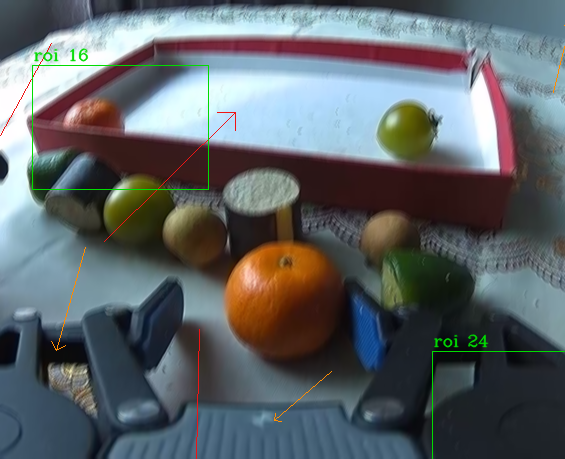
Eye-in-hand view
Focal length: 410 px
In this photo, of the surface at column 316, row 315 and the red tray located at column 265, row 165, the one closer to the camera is the surface at column 316, row 315.
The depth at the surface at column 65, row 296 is 174 millimetres.
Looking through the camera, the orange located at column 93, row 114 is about 249 millimetres away.
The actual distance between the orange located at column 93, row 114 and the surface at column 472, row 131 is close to 264 millimetres.
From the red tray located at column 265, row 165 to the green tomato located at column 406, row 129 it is 91 millimetres.
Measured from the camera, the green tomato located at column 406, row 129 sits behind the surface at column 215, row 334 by 73 millimetres.
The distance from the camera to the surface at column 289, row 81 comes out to 349 millimetres.
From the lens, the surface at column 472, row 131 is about 272 millimetres away.
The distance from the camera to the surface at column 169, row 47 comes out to 383 millimetres.
